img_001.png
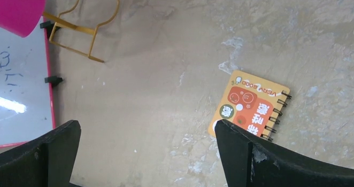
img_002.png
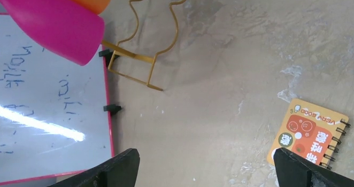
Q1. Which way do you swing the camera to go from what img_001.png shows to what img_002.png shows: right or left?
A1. left

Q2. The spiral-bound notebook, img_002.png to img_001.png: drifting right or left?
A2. left

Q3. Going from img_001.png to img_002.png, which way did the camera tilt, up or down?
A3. up

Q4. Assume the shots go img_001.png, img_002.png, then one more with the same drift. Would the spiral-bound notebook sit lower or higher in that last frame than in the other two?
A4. lower

